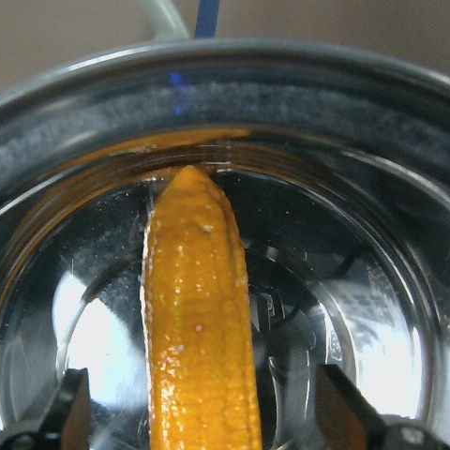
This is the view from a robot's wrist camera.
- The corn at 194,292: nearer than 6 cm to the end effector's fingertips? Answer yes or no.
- Yes.
